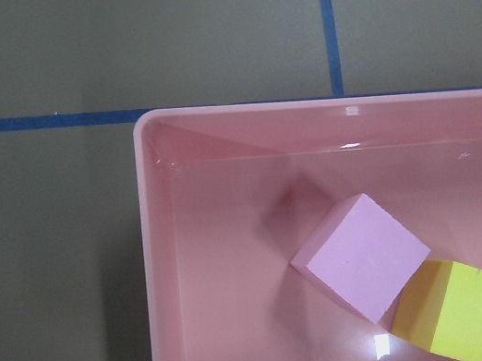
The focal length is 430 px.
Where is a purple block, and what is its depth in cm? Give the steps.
Pixel: (360, 256)
Edges: (332, 294), (391, 217)
Size in the image = sqrt((391 - 332)^2 + (294 - 217)^2) = 97 px
Physical size ≈ 6.6 cm
Depth = focal length * physical size / size in the image = 430 * 6.6 / 97 = 29.3 cm
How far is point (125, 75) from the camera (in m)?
0.339
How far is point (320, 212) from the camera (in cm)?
34.7
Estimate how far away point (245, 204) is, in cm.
34.2
